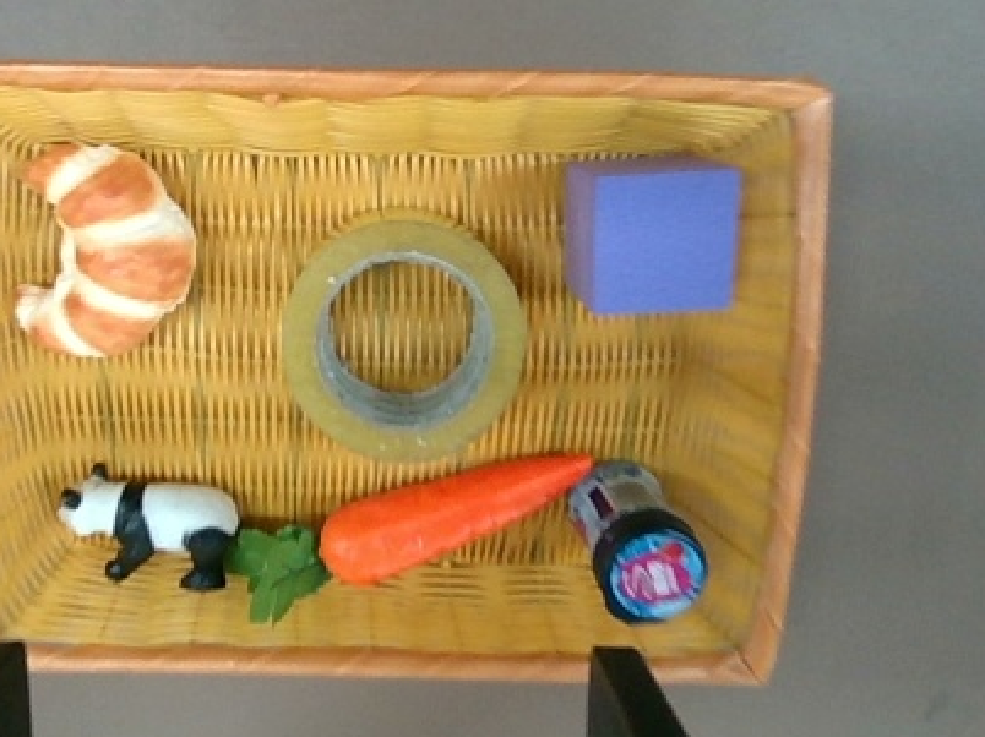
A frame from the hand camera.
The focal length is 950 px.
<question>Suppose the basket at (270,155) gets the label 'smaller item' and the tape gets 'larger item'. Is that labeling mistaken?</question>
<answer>Yes.</answer>
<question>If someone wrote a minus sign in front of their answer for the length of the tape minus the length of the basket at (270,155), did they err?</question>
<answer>No.</answer>
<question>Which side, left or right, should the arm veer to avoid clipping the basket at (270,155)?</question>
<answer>Right.</answer>
